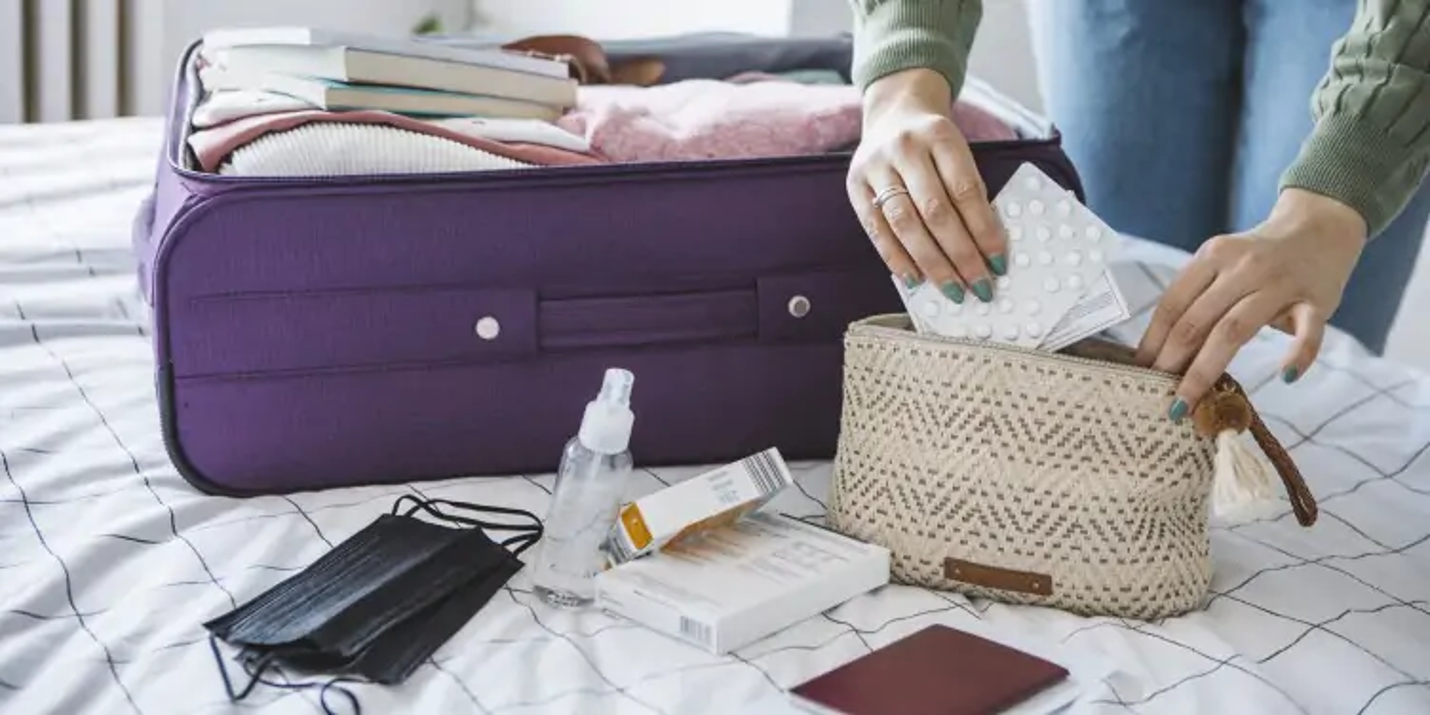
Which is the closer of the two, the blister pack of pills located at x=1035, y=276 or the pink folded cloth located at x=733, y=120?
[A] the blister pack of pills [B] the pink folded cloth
[A]
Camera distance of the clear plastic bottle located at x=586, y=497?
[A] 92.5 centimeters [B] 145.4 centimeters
[B]
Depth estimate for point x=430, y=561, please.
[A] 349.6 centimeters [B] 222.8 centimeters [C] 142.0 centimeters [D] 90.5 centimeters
[C]
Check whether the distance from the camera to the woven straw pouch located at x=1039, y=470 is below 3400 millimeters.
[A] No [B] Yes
[B]
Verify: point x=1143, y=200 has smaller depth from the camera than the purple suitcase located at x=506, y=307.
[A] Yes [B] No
[B]
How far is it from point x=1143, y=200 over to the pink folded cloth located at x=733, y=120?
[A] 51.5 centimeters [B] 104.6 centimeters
[A]
